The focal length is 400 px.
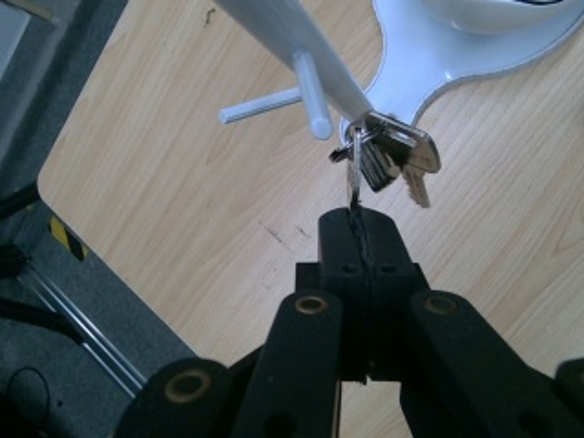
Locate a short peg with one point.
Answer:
[312, 90]

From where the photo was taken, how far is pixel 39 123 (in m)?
1.330

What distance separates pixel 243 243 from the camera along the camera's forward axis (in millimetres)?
380

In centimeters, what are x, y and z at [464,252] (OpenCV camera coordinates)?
(13.7, 2.7, 30.7)

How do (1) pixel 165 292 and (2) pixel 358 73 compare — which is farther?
(1) pixel 165 292

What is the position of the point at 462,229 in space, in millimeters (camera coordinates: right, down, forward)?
(136, 8, 307)

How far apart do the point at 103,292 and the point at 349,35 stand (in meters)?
1.171

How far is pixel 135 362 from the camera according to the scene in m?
1.208

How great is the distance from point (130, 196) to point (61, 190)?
3.97 inches

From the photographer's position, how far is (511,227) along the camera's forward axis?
0.965ft

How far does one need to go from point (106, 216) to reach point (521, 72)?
0.419 metres

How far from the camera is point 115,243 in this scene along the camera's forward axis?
437 mm

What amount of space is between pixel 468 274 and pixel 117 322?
3.846ft

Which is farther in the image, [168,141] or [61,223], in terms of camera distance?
[61,223]

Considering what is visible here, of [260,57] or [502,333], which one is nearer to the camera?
[502,333]

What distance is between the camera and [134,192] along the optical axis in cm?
42.7

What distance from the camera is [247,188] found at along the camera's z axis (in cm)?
37.7

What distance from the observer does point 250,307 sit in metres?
0.378
